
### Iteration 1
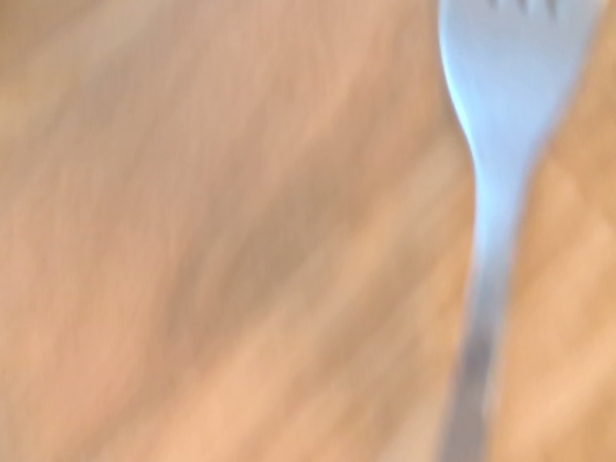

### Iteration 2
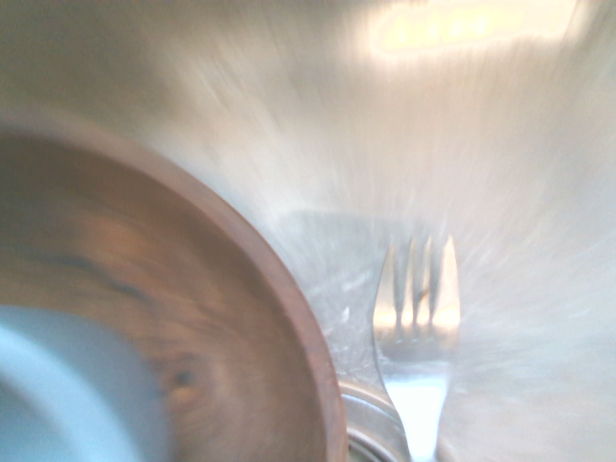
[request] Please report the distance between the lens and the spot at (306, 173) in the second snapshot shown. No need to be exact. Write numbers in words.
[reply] Two hundred five millimetres.
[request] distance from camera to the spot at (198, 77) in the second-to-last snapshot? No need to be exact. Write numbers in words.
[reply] One hundred seventy-two millimetres.
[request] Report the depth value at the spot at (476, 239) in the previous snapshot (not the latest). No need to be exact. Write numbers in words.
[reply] One hundred seventy-seven millimetres.
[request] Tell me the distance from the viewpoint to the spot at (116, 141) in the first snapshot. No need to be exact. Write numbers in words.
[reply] One hundred seventy-one millimetres.
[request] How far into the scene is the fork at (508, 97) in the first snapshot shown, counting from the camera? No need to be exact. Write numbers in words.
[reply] One hundred seventy-seven millimetres.
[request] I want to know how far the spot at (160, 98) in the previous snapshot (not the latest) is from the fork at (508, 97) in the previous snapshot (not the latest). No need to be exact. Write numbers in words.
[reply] Sixty-one millimetres.
